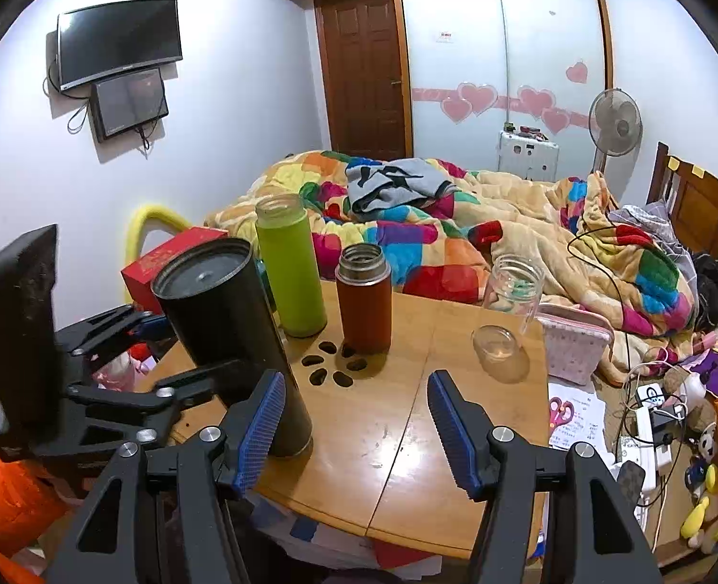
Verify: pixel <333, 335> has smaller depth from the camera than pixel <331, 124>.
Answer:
Yes
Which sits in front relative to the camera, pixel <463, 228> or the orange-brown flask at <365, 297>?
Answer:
The orange-brown flask at <365, 297>
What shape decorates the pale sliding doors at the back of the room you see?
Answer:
Hearts
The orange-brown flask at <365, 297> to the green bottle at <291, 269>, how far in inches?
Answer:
About 3.6 inches
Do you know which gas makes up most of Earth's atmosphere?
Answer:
Nitrogen makes up most of Earth's atmosphere.
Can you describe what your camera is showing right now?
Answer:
Black gripper arms reach over a wooden table holding several bottles and a clear glass jar, with a bed covered in colorful blankets behind it.
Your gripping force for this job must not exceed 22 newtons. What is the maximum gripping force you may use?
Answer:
The maximum gripping force is 22 newtons.
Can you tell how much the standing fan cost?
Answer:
No, I can't tell its price.
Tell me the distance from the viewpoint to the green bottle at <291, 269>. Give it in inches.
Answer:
About 12.9 inches
